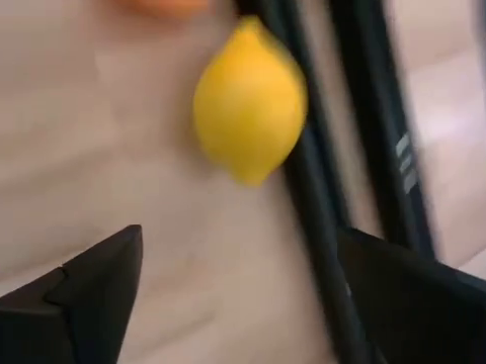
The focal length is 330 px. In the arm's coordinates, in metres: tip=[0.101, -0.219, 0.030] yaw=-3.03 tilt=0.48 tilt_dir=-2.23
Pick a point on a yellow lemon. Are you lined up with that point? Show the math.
Yellow lemon: pixel (250, 99)
Going straight down, the gripper lands at: (194, 223)
Gap right in the image ≈ 0.010 m
Gap up in the image ≈ 0.049 m
Image right, in the arm's axes = (cos(yaw), sin(yaw)) = (cos(-3.03), sin(-3.03)) = (-0.994, -0.111)
Image up, in the arm's axes = (-sin(yaw), cos(yaw)) = (0.111, -0.994)
Move = gap right × image right + gap up × image up = 0.010 × (-0.994, -0.111) + 0.049 × (0.111, -0.994) = (-0.005, -0.050) m
New position = tip + move = (0.101, -0.219) + (-0.005, -0.050) = (0.096, -0.269) m
Distance to move = √((-0.005)² + (-0.050)²) = 0.050 m
Lined up (within 0.02 m)? 0.050 ≥ 0.02, so no
